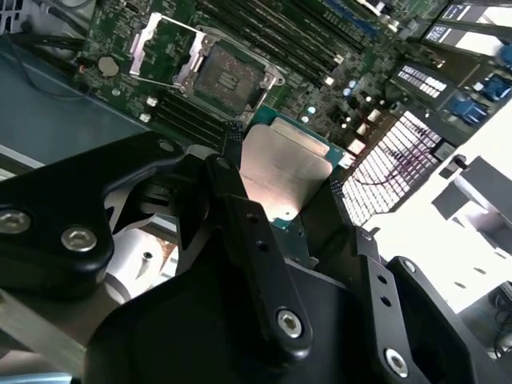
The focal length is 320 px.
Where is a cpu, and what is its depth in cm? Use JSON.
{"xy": [284, 172], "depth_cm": 14.4}
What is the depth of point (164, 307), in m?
0.061
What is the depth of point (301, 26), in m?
0.306
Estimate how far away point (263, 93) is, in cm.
33.9
